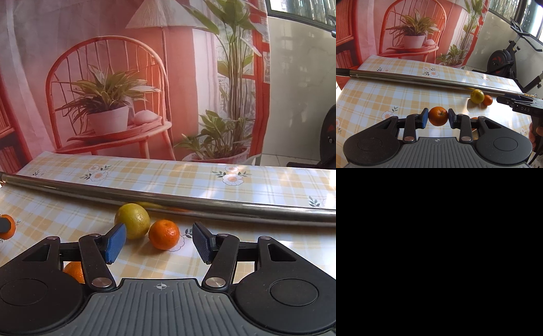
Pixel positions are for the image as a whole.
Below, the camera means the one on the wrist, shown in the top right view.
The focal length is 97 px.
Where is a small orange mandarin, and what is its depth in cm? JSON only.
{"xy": [438, 116], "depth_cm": 12.9}
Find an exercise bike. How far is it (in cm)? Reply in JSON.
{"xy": [504, 60], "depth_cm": 100.0}
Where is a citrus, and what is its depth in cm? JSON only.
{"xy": [477, 96], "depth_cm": 28.1}
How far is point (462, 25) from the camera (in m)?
0.636
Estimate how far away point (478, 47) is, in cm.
127.8
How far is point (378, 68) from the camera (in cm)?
32.3
